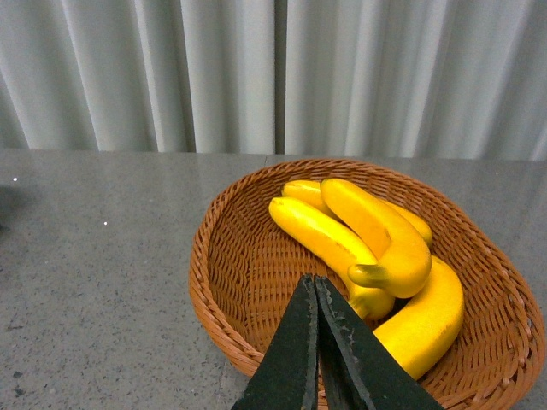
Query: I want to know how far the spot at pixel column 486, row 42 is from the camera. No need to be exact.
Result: approx. 56cm
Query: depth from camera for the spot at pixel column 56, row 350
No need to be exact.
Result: approx. 27cm
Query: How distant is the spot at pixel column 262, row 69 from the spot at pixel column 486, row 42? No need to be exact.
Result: approx. 38cm
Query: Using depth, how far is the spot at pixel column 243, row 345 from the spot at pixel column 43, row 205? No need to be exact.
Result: approx. 41cm
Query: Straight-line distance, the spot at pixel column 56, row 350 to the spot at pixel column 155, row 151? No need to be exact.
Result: approx. 49cm
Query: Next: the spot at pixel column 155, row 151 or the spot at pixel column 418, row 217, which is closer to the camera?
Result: the spot at pixel column 418, row 217
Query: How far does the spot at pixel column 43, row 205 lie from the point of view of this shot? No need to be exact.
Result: approx. 47cm
